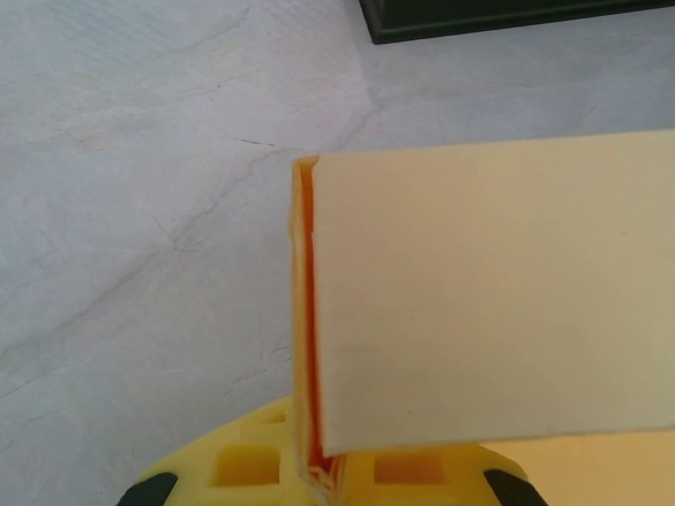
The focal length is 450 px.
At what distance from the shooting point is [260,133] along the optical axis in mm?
225

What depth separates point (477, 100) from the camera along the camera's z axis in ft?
0.754

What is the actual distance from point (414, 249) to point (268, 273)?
12.5cm

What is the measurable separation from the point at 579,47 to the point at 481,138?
9.9 cm

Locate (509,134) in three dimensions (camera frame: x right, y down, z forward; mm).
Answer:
(80, -56, 214)

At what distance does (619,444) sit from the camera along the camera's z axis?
13.0cm

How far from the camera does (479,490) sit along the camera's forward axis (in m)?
0.057

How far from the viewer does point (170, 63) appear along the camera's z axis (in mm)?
269

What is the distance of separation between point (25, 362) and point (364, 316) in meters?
0.160

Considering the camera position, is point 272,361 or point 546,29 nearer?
point 272,361

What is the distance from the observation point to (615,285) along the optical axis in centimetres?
5.4

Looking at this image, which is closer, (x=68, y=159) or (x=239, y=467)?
(x=239, y=467)

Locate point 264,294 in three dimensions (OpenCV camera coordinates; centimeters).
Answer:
(-2.7, 1.6, 17.0)

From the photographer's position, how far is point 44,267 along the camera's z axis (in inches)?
7.19

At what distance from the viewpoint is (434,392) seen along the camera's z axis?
48mm

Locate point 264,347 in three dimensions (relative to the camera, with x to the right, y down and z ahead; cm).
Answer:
(-2.5, 3.3, 15.7)

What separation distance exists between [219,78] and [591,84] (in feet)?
0.651

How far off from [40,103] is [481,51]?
0.831 ft

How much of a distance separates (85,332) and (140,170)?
0.086m

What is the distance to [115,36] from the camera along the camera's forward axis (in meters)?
0.293

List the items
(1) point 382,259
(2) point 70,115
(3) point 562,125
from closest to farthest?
1. (1) point 382,259
2. (3) point 562,125
3. (2) point 70,115

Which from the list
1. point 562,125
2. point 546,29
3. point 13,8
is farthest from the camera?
point 13,8

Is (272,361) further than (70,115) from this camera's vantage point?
No
